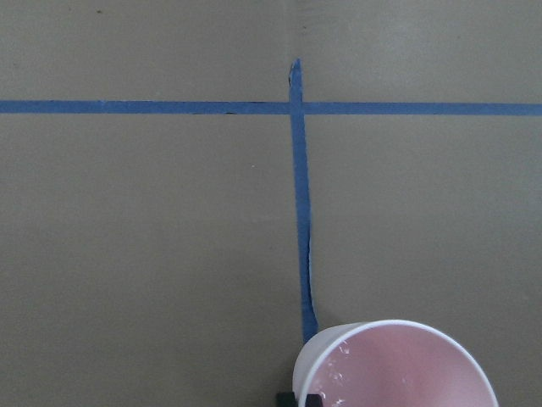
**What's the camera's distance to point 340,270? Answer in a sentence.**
It's about 27.0 centimeters away.

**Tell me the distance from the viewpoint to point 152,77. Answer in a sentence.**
I'd say 29.8 centimeters.

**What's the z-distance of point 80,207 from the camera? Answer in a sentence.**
Point 80,207 sits about 26.9 centimeters away.

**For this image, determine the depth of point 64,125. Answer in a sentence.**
Point 64,125 sits about 28.3 centimeters away.

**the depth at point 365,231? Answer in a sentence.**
The camera is 27.9 centimeters from point 365,231.

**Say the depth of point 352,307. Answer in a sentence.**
I'd estimate 26.5 centimeters.

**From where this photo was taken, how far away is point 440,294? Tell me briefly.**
27.2 centimeters from the camera.

